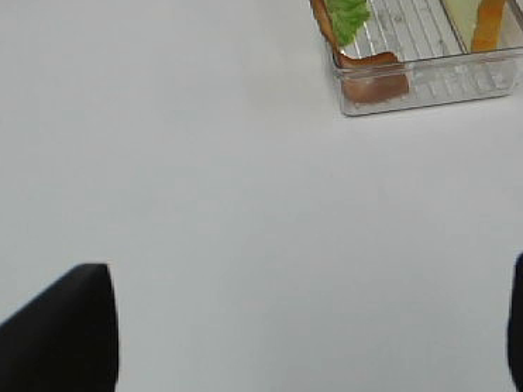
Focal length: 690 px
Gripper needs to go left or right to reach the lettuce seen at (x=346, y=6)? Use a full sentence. Compared with the jaws, the lettuce seen at (x=346, y=6) is off to the right.
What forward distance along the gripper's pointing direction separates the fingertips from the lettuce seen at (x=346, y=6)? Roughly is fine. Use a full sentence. Along where the gripper points, the separation between its tips and the lettuce seen at (x=346, y=6) is 43cm.
